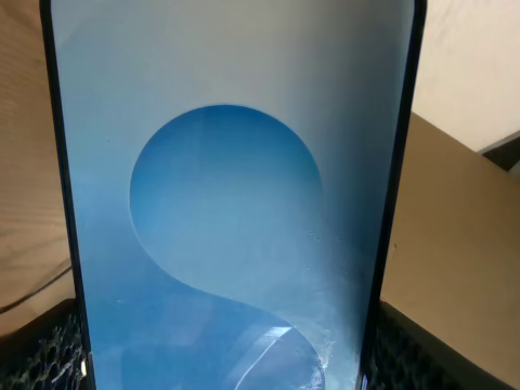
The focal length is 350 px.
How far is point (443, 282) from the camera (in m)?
0.814
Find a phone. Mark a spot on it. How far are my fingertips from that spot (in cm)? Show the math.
Where the fingertips would meet: pixel (225, 319), depth ≈ 9.5 cm
Phone: pixel (232, 101), depth ≈ 7.4 cm
Forward = object depth - fingertip depth = 7.4 - 9.5 = -2.1 cm
Right of the fingertips ≈ 0.2 cm
Down from the fingertips ≈ -5.4 cm
Distance = √(forward² + right² + down²) = √((-2.1)² + 0.2² + (-5.4)²) = 5.8 cm
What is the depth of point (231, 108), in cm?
7.5
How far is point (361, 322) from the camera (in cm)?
8.8
